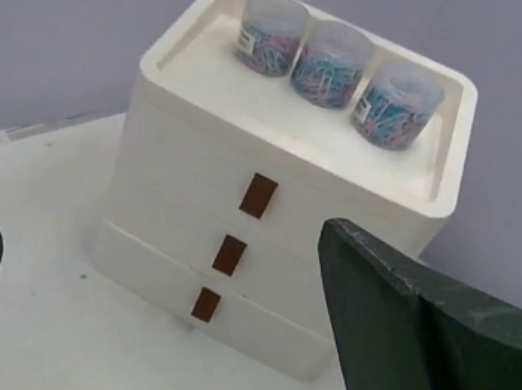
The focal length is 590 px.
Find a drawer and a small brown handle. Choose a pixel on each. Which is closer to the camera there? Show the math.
Drawer: at (237, 322), depth ≈ 57.3 cm
Small brown handle: at (260, 191), depth ≈ 47.6 cm
Depths: 47.6 < 57.3
Answer: small brown handle
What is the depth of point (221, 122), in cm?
45.5
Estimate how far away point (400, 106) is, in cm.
47.0
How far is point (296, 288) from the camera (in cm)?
52.1
